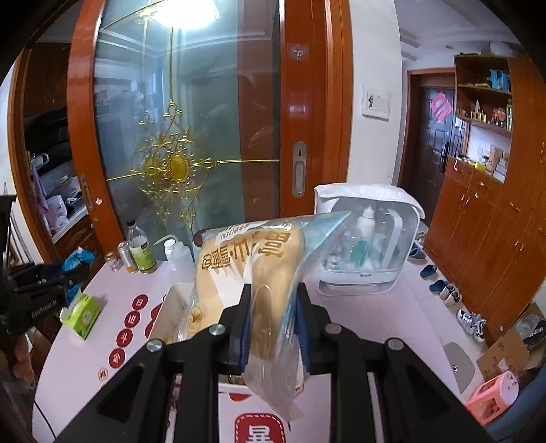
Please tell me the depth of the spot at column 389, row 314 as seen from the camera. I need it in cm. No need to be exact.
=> 48 centimetres
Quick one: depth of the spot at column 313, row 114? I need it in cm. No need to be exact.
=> 46 centimetres
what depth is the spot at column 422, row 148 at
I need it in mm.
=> 2185 millimetres
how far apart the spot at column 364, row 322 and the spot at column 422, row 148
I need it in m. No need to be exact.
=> 2.91 metres
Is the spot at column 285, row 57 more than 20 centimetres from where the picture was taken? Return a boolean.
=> True
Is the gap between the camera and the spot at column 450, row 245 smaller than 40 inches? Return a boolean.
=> False
